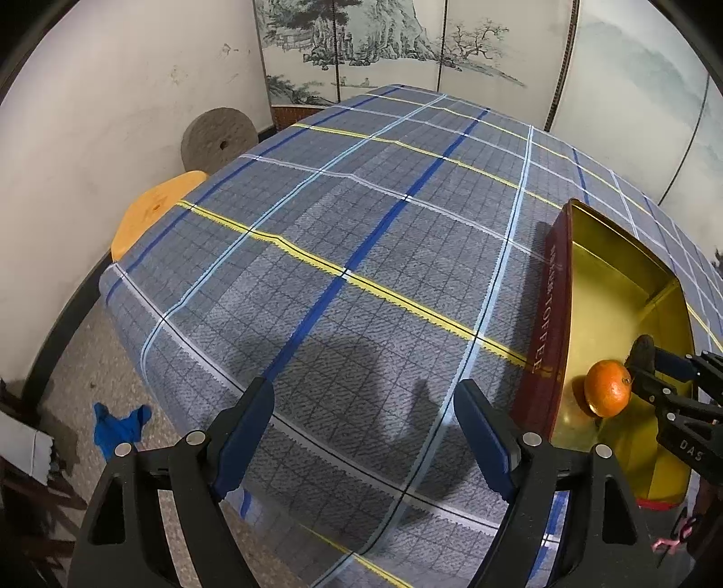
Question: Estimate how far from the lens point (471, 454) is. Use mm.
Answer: Point (471, 454) sits about 135 mm away.

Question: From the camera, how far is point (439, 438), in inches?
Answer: Maybe 5.6 in.

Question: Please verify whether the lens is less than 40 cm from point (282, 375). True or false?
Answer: True

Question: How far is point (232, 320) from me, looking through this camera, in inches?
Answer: Point (232, 320) sits about 7.2 in away.

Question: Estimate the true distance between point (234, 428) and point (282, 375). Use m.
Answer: My estimate is 0.088 m.

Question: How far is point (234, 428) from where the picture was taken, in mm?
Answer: Somewhere near 74 mm.

